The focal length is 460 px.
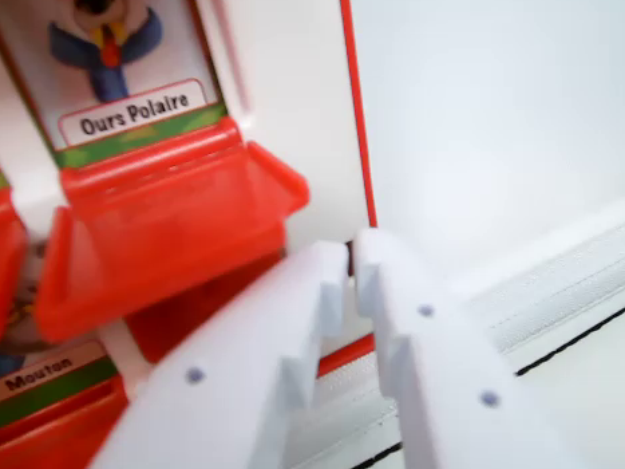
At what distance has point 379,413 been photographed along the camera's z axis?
0.113m

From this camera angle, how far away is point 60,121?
0.064 meters

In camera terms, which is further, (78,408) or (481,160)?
(481,160)

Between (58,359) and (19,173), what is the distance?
38mm

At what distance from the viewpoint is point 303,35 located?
0.067 metres

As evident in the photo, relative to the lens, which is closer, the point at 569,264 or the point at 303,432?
the point at 303,432

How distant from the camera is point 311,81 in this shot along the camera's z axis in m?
0.071

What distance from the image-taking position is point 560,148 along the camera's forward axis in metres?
0.122

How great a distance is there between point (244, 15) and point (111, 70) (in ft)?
0.068

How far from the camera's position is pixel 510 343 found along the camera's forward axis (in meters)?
0.123

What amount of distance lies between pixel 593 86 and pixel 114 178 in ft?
0.382

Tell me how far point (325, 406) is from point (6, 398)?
6.3 centimetres

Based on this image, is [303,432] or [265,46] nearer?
[265,46]

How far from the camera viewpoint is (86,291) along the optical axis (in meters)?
0.047

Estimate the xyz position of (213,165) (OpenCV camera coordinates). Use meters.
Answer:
(-0.015, -0.010, 0.068)

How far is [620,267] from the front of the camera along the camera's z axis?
0.130m

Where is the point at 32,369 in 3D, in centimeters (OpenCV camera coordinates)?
(-4.9, 2.3, 8.2)
